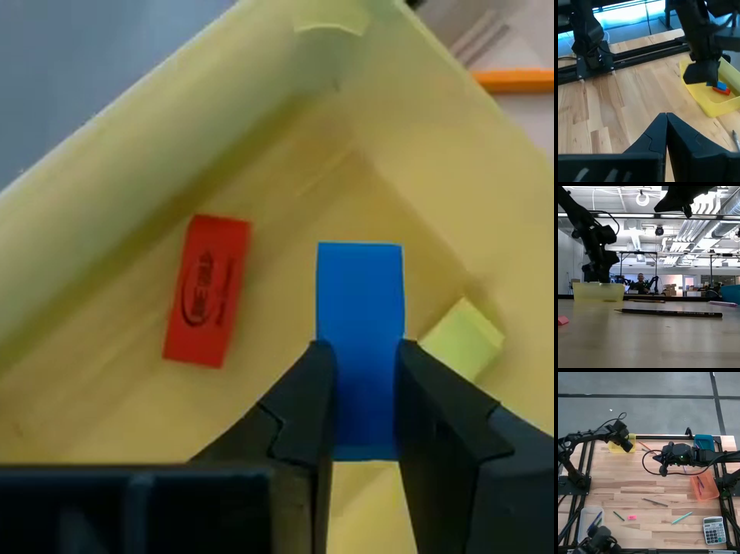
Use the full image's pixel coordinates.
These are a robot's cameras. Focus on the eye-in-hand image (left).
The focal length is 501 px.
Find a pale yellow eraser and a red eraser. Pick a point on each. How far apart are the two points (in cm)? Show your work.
Pale yellow eraser: pixel (464, 334), depth ≈ 17.1 cm
Red eraser: pixel (205, 289), depth ≈ 16.8 cm
Difference in the image plane ≈ 8.9 cm
Depth difference = 17.1 - 16.8 = 0.3 cm
Straight-line distance = √(difference in the image plane² + depth difference²) = √(8.9² + 0.3²) = 8.9 cm
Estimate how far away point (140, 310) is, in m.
0.170
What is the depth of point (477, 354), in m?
0.170
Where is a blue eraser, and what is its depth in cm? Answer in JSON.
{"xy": [359, 334], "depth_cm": 9.9}
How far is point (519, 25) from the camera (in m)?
0.187
